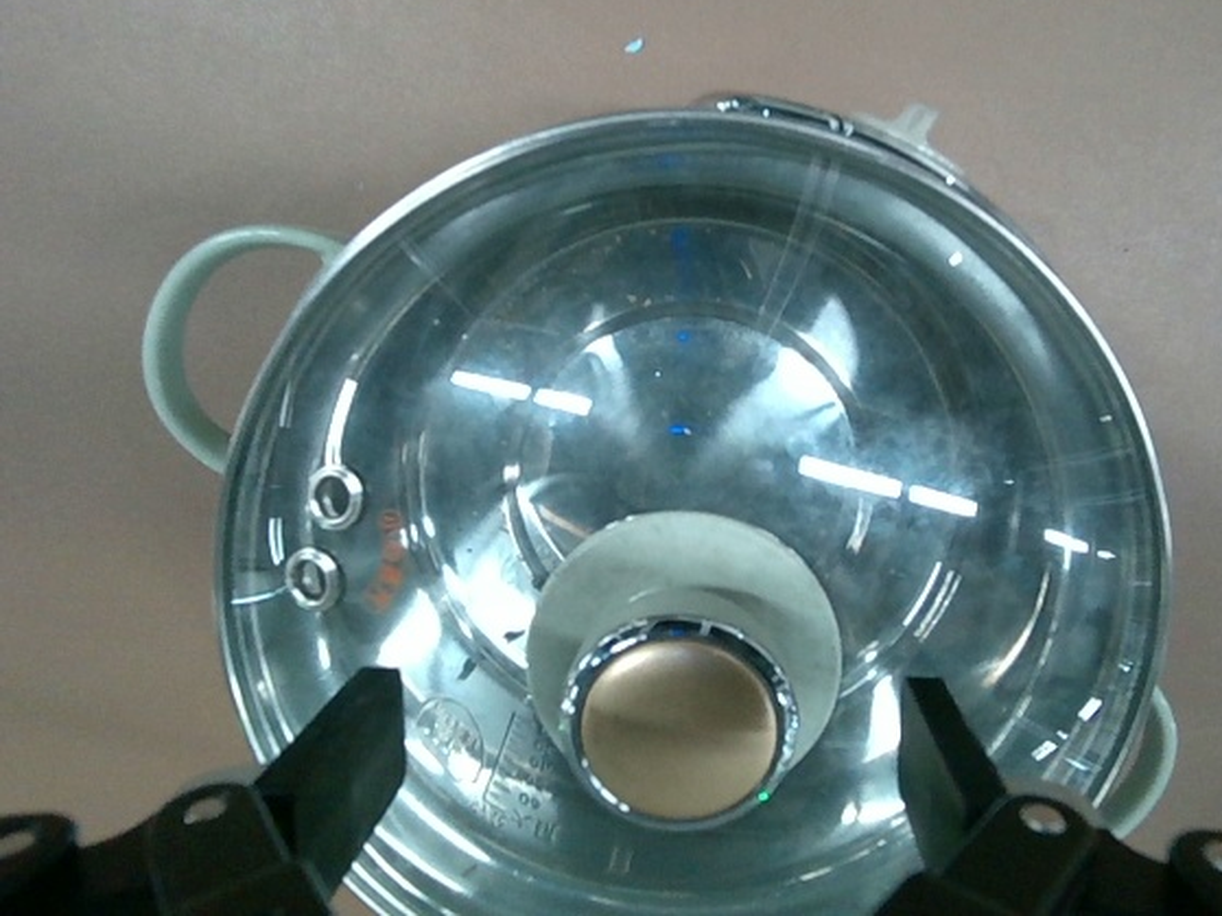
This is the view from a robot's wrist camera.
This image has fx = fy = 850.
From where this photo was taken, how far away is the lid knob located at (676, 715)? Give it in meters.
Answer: Approximately 0.15 meters.
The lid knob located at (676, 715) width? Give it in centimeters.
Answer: Approximately 4 centimeters.
